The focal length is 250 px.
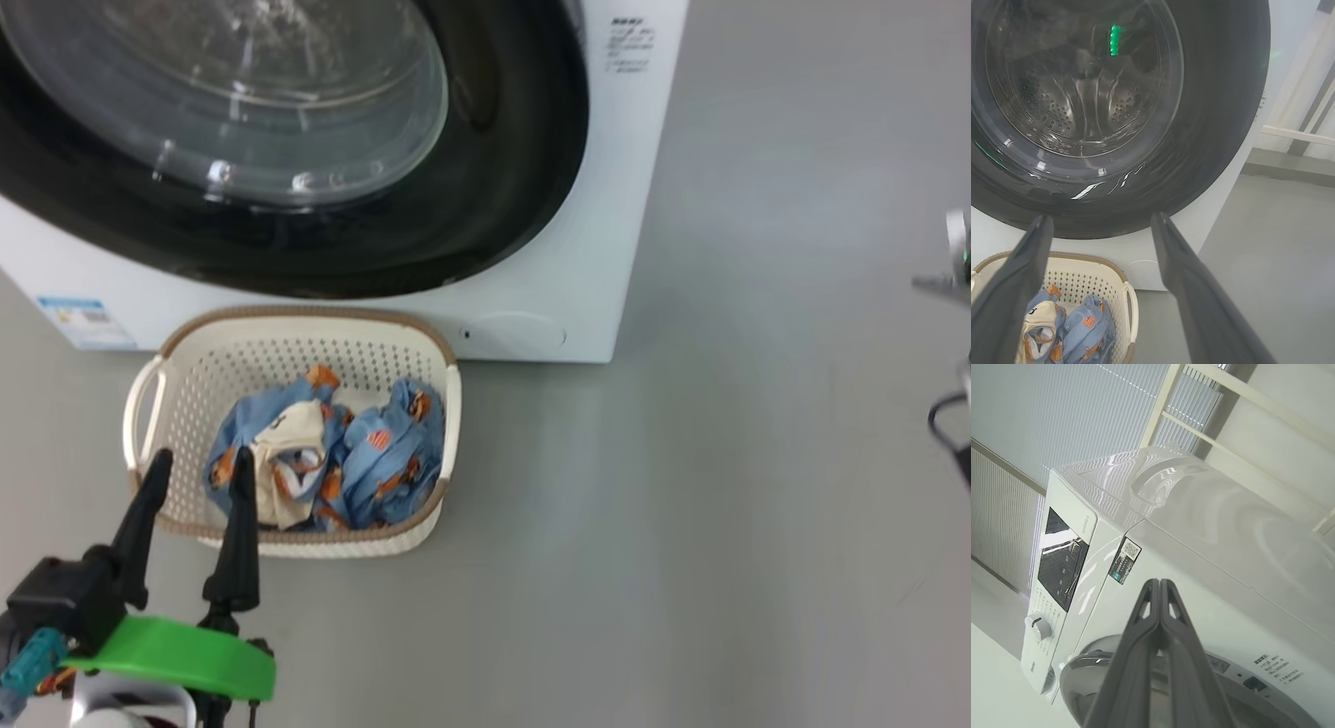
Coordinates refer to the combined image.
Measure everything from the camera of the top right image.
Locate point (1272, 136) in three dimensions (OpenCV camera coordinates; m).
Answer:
(0.651, -0.254, 1.507)

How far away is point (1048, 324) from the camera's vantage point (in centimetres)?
40.2

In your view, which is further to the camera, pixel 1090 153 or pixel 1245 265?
pixel 1245 265

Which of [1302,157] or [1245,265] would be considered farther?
[1302,157]

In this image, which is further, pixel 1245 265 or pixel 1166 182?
pixel 1245 265

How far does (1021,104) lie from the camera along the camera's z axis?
36.4 centimetres

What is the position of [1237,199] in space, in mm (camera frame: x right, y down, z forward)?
(346, 74, 1130)

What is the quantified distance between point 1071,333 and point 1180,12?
1.642 ft

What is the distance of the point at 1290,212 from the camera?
113.5 centimetres

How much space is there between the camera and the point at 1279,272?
0.81 meters

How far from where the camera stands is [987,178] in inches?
13.42

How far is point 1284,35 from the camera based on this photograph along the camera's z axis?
350 mm

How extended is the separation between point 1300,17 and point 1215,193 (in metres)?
0.27

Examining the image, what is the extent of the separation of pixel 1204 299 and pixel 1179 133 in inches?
12.44

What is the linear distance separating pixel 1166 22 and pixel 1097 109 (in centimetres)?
15.5

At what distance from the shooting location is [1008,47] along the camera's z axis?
31.1 cm

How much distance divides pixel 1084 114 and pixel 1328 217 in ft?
3.87

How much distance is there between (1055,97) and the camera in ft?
1.22

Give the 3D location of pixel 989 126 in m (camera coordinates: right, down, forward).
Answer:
(-0.246, -0.084, 0.342)

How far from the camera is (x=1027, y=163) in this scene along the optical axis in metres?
0.38

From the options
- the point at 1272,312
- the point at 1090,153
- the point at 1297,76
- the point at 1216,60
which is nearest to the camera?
the point at 1216,60

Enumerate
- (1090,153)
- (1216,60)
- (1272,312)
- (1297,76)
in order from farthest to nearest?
(1297,76), (1272,312), (1090,153), (1216,60)

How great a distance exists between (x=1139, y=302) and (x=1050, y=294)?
218mm
